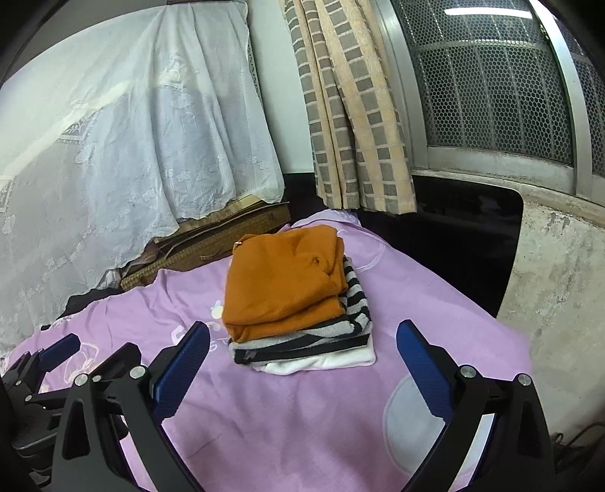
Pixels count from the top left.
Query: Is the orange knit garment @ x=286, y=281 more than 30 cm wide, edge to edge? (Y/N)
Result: N
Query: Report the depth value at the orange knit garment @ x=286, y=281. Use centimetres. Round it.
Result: 29 cm
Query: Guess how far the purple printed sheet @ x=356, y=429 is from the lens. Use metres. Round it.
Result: 0.22 m
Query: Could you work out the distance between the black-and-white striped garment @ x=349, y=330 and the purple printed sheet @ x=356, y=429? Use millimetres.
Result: 126 mm
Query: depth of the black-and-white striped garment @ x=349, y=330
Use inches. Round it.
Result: 10 in
